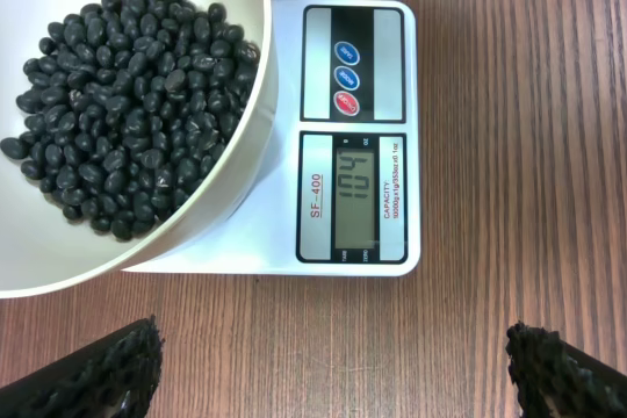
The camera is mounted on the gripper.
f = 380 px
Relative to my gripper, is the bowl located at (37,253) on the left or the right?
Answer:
left
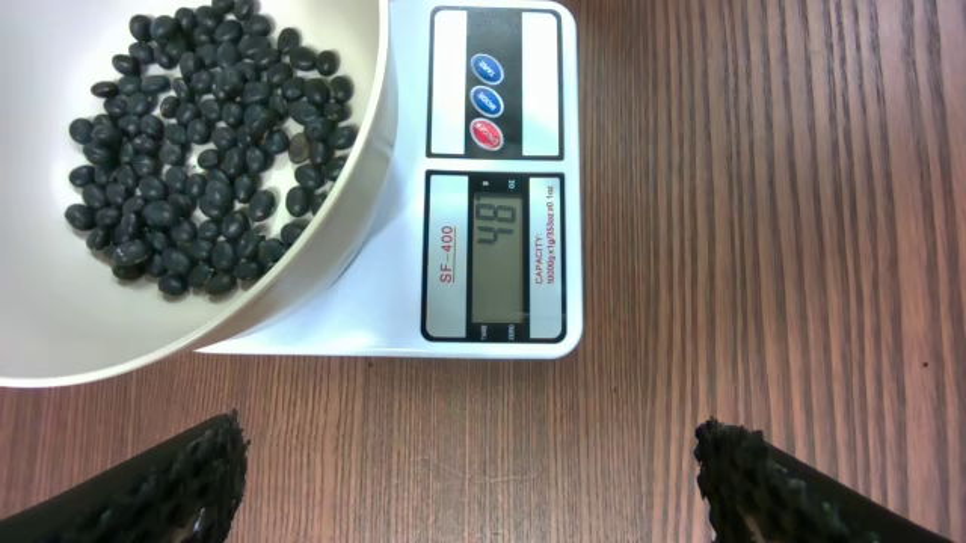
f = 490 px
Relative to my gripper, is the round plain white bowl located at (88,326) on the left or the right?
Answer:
left
